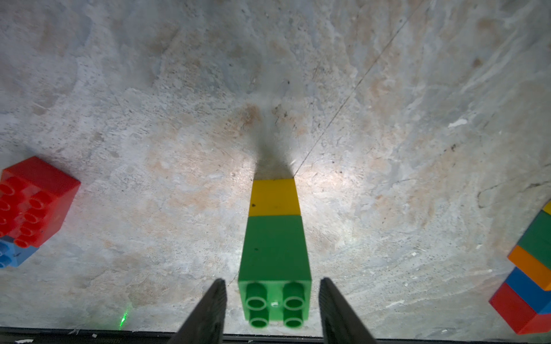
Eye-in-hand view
offset fingertips→the red lego brick seen at (46,185), gripper frame, all three axes
[mm] Left: 156 mm, up: 22 mm and forward: 54 mm
Estimate the vertical offset, in the tool frame, from the end-effector axis to the yellow brick seen at (274,197). [mm] Up: 18 mm
gripper to the green square brick seen at (274,281) move?? left right up down fwd back
[mm] Right: 1 mm, up: 14 mm and back: 9 mm
Compute the depth of the yellow brick seen at (274,197) in camera coordinates. [mm] Approximately 128 mm
